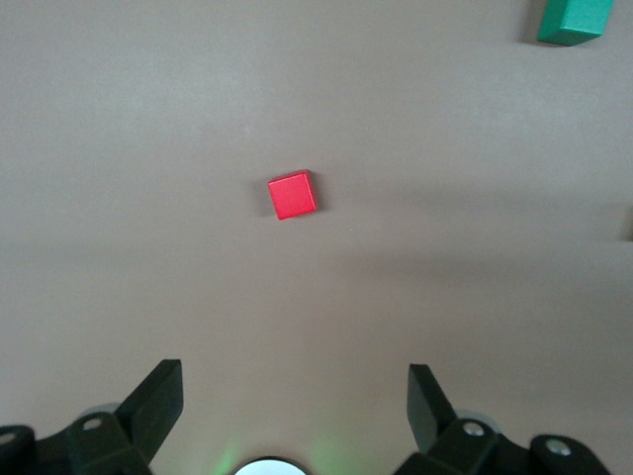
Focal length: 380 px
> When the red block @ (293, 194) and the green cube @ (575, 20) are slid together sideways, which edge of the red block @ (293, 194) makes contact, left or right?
Right
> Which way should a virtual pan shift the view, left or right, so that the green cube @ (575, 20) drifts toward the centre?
Right
